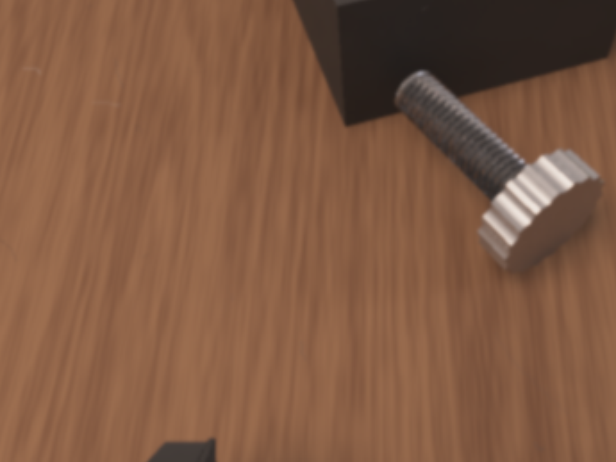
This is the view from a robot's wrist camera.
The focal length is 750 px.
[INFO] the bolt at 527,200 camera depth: 15.4 centimetres
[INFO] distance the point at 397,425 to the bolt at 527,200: 5.4 centimetres
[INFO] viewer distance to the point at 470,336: 16.7 centimetres
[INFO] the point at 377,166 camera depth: 19.6 centimetres
